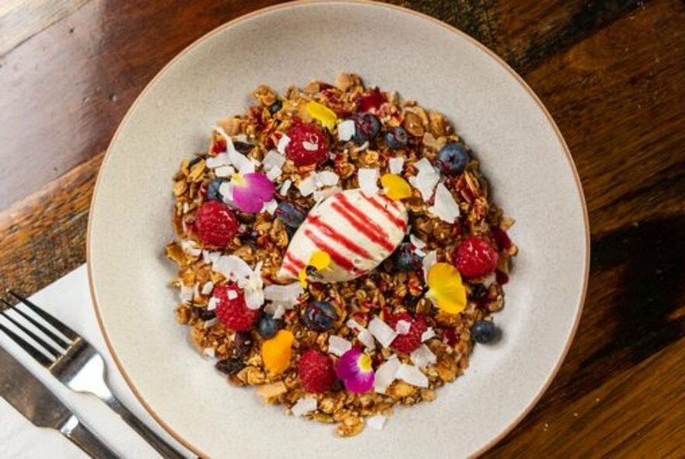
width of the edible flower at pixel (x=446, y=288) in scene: 2 cm
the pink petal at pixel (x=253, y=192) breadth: 2 cm
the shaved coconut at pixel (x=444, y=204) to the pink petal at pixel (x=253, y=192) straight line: 9 cm
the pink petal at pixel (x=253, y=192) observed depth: 61 cm
